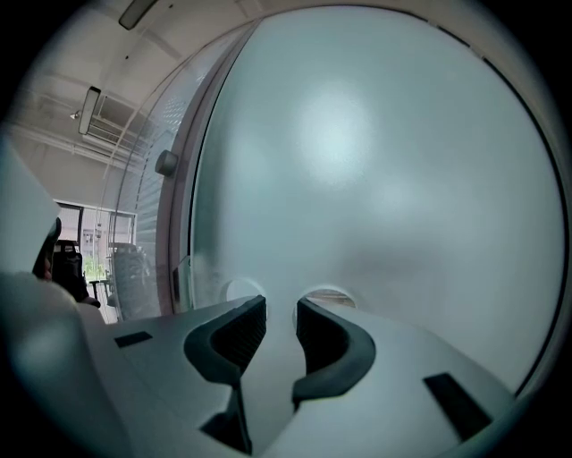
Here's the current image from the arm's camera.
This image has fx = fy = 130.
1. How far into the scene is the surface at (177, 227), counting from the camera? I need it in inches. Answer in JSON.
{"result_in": 5.0}
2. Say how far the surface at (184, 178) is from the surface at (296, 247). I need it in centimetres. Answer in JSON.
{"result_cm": 15.1}
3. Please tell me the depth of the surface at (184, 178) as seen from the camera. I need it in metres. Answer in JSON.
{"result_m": 0.131}
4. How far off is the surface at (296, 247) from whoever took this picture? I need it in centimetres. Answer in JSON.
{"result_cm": 14.0}
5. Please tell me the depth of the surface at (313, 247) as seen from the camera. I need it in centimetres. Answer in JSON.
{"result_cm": 13.8}
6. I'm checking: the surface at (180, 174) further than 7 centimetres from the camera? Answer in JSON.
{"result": true}
